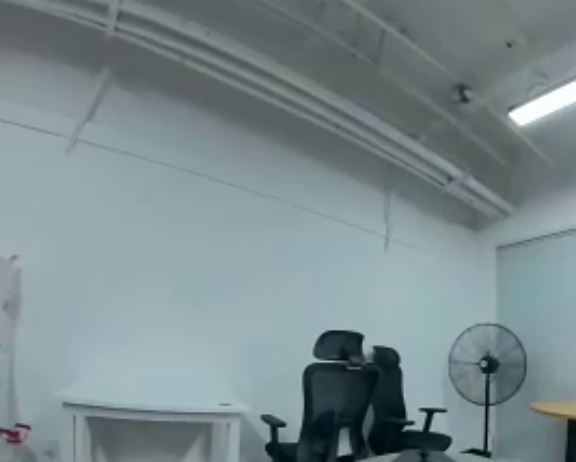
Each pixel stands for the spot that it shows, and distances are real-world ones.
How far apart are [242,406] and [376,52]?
2718mm

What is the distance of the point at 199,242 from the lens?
7.082 ft

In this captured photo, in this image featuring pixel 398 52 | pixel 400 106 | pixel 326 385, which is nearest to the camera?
pixel 326 385

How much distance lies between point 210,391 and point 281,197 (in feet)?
4.537

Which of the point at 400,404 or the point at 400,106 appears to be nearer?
the point at 400,404

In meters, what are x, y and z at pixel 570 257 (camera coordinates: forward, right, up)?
(2.147, 2.423, -0.133)

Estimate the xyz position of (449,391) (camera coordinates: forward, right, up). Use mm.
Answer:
(2531, 1441, -1499)

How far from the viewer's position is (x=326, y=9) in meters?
2.461

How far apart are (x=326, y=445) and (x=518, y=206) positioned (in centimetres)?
297.3

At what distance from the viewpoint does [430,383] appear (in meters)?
2.486

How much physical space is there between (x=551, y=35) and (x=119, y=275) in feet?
11.058

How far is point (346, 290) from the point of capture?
244.5 cm

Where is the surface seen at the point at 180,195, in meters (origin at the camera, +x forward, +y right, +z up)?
(2.200, -0.680, 0.230)

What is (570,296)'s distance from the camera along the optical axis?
204.8cm

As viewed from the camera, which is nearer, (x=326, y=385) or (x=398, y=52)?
(x=326, y=385)

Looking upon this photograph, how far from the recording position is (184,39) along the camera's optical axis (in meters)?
2.003

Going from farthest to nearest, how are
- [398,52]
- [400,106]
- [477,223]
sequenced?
[477,223] → [400,106] → [398,52]

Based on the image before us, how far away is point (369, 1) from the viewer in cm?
233.8

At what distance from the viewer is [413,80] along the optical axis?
277.3 cm

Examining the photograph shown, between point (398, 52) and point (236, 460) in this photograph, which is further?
point (398, 52)

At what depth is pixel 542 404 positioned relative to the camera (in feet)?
5.201

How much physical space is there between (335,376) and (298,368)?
0.580 m

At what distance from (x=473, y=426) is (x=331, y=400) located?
2.124m
